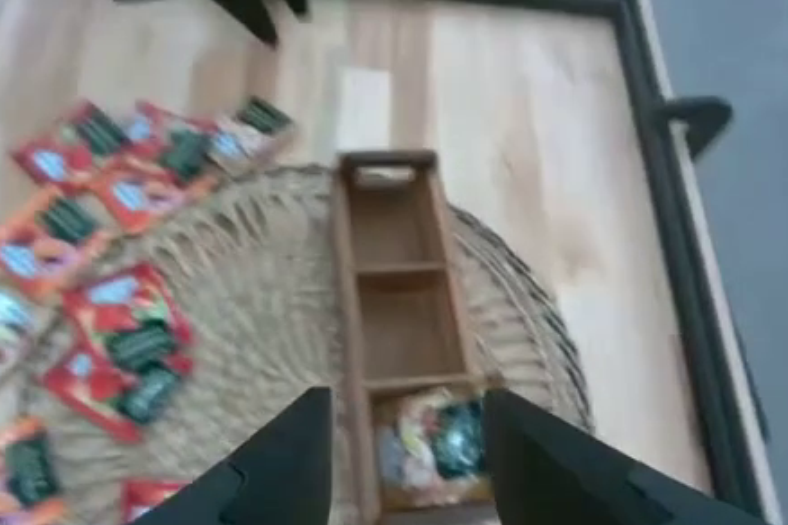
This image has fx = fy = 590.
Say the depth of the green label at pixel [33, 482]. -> 13.6in or so.
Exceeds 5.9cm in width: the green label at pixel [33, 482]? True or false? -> False
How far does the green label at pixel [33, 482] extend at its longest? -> Probably 1.5in.
